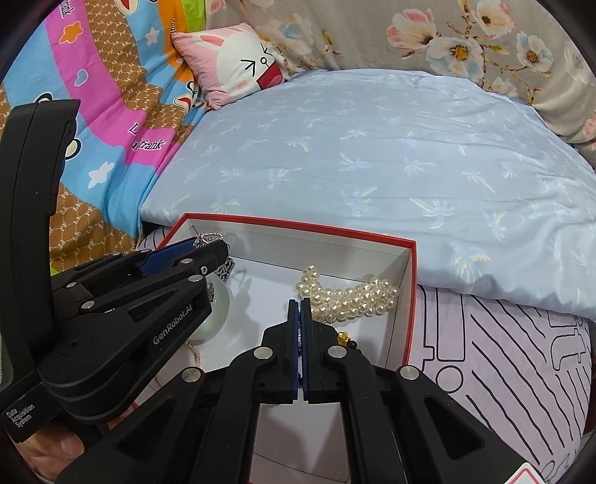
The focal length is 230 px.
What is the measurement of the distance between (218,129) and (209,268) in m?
0.444

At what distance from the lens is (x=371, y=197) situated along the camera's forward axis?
23.0cm

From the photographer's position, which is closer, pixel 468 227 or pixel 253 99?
pixel 468 227

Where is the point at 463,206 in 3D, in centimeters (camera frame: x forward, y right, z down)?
(19.8, 17.5, -4.7)

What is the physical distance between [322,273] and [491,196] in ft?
0.755

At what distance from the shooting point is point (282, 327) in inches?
3.84

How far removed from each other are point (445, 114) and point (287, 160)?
1.297ft

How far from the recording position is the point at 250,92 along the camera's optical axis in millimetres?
631

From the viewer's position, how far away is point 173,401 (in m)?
0.053

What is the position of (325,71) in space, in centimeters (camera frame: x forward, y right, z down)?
(66.4, 9.6, -66.4)

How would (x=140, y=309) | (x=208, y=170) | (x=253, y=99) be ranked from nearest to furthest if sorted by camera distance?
1. (x=140, y=309)
2. (x=208, y=170)
3. (x=253, y=99)

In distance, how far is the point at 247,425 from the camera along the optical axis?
0.154ft

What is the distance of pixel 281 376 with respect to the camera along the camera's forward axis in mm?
71

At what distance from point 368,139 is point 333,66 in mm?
638

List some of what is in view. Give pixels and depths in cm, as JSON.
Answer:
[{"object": "pearls", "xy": [350, 294], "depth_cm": 18.4}]

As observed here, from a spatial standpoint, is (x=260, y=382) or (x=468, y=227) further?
(x=468, y=227)

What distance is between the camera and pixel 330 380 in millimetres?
69

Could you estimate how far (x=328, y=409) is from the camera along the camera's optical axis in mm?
144
